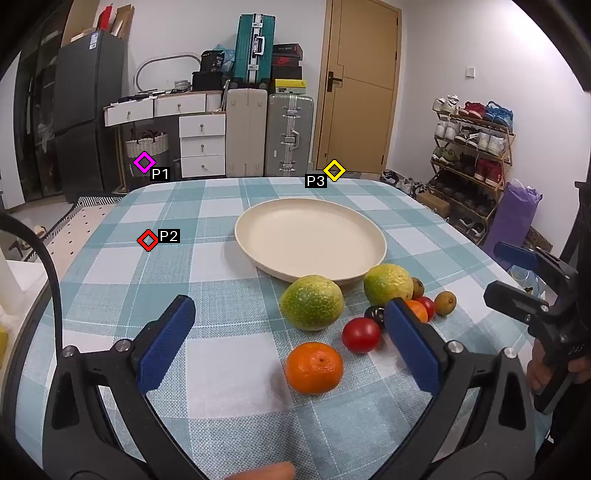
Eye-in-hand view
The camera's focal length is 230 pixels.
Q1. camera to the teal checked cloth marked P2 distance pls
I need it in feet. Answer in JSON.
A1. {"estimate_ft": 1.1}

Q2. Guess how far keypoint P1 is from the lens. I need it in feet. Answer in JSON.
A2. {"estimate_ft": 5.4}

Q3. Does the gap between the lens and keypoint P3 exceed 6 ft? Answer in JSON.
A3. {"estimate": true}

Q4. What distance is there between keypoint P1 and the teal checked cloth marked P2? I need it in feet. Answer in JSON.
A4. {"estimate_ft": 5.8}

